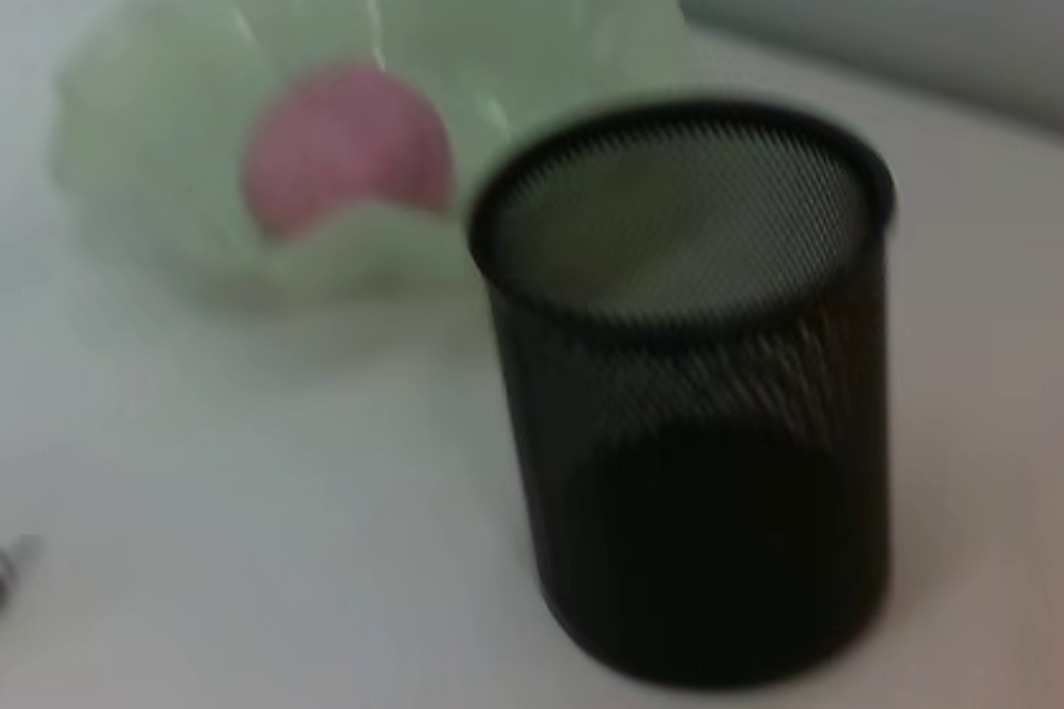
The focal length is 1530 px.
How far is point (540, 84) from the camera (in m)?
0.55
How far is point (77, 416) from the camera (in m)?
0.45
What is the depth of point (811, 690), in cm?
32.1
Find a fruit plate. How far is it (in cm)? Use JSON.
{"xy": [528, 24], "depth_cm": 55.8}
